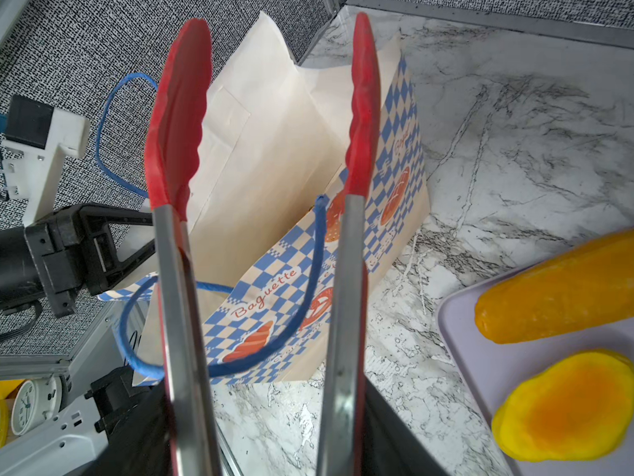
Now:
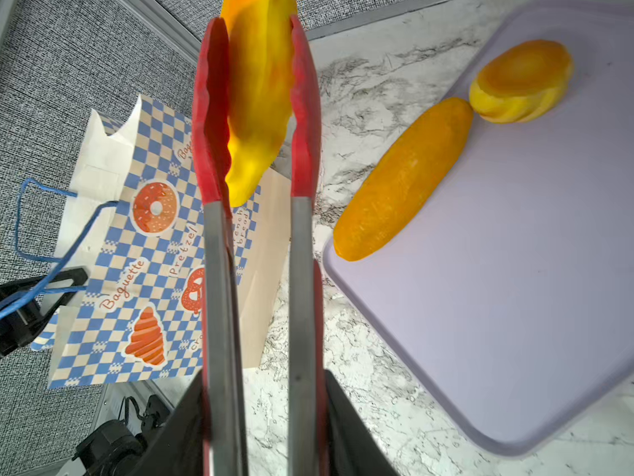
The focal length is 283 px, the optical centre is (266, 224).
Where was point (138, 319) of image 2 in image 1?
[255, 331]
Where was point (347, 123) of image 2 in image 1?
[525, 162]
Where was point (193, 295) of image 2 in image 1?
[309, 314]
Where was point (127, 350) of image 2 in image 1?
[226, 358]
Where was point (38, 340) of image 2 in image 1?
[110, 293]
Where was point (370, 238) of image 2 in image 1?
[536, 331]
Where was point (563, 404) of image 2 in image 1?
out of view
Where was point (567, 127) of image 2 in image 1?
out of view
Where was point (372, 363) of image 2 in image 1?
[463, 454]
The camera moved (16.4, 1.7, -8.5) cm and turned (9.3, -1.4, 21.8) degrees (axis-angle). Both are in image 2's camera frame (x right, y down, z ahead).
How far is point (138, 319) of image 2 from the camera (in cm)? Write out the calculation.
Same point in image 1: (255, 331)
Lens distortion: small, but non-square pixels can throw off triangulation
Depth by eye ~ 28.7 cm
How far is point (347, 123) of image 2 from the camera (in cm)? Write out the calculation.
Same point in image 1: (525, 162)
Lens distortion: small
Without the rotation = (525, 162) rotated by (-9.3, 1.4, -21.8) degrees = (493, 117)
Disparity in x = 493 - 347 = 146 px
Pixels from centre = 493 - 266 = 227 px
Depth = (focal length * move right - pixels from centre * move ahead) / disparity = (283 * 16.4 - 227 * (-8.5)) / 146 = (4641.2 - (-1929.5)) / 146 = 6570.7 / 146 = 45.0 cm
